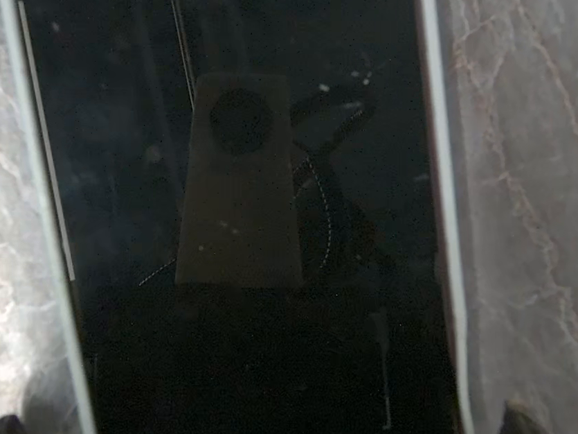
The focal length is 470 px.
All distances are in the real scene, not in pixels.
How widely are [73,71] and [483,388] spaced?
0.339ft

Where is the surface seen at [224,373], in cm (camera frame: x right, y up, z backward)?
(-1.3, -2.8, -9.5)

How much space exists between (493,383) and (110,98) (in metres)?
0.097

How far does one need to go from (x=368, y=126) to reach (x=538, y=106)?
0.039 metres

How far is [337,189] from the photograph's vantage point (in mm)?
90

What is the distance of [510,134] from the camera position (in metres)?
0.100

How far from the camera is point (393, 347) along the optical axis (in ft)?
0.320

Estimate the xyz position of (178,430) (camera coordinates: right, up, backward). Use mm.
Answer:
(-22, -39, -96)

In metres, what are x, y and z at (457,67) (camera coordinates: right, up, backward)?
(0.034, 0.029, -0.096)

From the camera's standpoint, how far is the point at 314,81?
85 millimetres

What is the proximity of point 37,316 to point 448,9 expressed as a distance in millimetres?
102

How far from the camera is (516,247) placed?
0.104 meters

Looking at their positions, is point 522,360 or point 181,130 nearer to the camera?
point 181,130

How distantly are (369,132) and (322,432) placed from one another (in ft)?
0.188

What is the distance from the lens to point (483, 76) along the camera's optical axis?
0.097 metres

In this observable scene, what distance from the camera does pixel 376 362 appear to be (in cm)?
9.8

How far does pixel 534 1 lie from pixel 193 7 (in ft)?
0.225

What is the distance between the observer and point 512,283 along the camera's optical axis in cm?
10.5

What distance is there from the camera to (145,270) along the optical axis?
0.291ft
